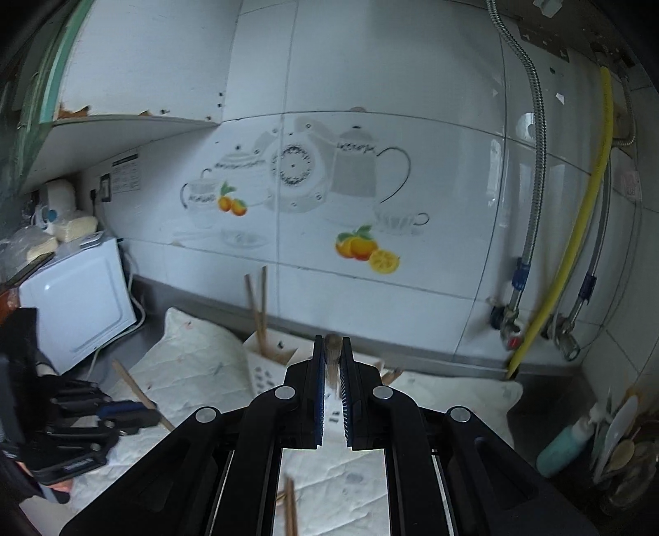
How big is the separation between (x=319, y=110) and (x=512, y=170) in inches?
11.44

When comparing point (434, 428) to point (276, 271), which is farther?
point (276, 271)

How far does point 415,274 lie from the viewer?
1.200 ft

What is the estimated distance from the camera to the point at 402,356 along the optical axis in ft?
1.326

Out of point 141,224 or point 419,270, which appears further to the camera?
point 141,224

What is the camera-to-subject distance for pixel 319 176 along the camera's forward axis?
1.153 ft

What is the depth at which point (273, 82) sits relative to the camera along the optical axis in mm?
307

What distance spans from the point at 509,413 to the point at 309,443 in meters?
0.522

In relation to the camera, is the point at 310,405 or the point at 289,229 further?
the point at 289,229

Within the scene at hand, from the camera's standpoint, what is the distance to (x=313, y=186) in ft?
1.179

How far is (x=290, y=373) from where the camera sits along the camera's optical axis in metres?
0.093

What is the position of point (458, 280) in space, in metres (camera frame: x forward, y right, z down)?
(0.347, 0.195, -0.001)

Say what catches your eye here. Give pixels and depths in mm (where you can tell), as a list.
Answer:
- utensil jar (636,474)
- teal bottle (564,445)
- yellow hose (577,239)
- caddy (264,367): 333 mm
- white microwave (78,305)

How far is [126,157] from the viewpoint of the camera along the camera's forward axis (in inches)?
17.59

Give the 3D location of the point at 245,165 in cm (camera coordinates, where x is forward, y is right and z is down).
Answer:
(37.6, -13.8, -19.1)

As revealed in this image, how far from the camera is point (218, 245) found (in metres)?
0.453

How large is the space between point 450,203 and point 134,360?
2.330 feet

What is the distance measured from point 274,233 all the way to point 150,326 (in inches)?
19.06
